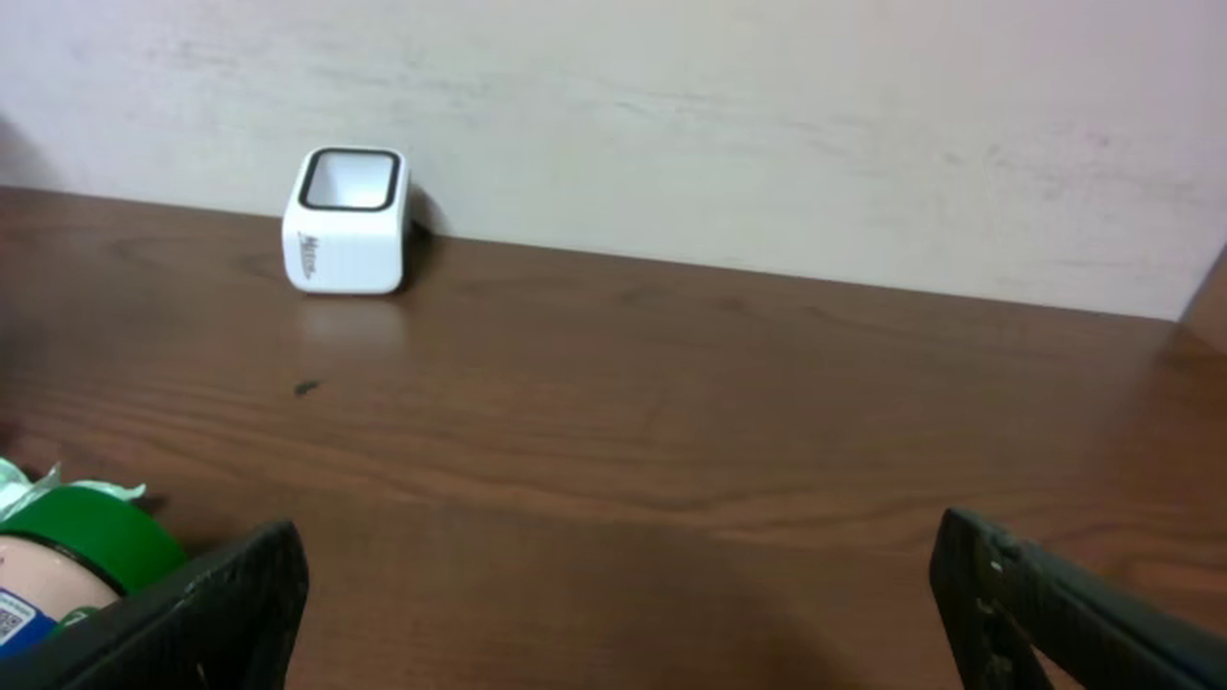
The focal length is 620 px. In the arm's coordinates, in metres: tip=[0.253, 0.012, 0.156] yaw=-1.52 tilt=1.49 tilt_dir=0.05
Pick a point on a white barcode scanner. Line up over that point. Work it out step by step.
White barcode scanner: pixel (342, 223)
Going straight down, the gripper lands: below the image
Offset right in the image ≈ -0.198 m
Offset up in the image ≈ 0.385 m
Image right, in the arm's axes = (cos(yaw), sin(yaw)) = (cos(-1.52), sin(-1.52)) = (0.051, -0.999)
Image up, in the arm's axes = (-sin(yaw), cos(yaw)) = (0.999, 0.051)
Move = offset right * image right + offset up * image up = -0.198 * (0.051, -0.999) + 0.385 * (0.999, 0.051) = (0.375, 0.217) m
Goal = tip + move = (0.253, 0.012) + (0.375, 0.217) = (0.628, 0.229) m
Distance to move = sqrt(0.375^2 + 0.217^2) = 0.433 m
Lined up before the move (within 0.02 m)? 0.433 >= 0.02, so no
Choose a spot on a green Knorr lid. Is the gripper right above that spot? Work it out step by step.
Green Knorr lid: pixel (79, 518)
Going straight down, the gripper lands: below the image
Offset right in the image ≈ -0.178 m
Offset up in the image ≈ 0.089 m
Image right, in the arm's axes = (cos(yaw), sin(yaw)) = (cos(-1.52), sin(-1.52)) = (0.051, -0.999)
Image up, in the arm's axes = (-sin(yaw), cos(yaw)) = (0.999, 0.051)
Move = offset right * image right + offset up * image up = -0.178 * (0.051, -0.999) + 0.089 * (0.999, 0.051) = (0.080, 0.182) m
Goal = tip + move = (0.253, 0.012) + (0.080, 0.182) = (0.333, 0.194) m
Distance to move = sqrt(0.080^2 + 0.182^2) = 0.199 m
Lined up (within 0.02 m)? 0.199 >= 0.02, so no
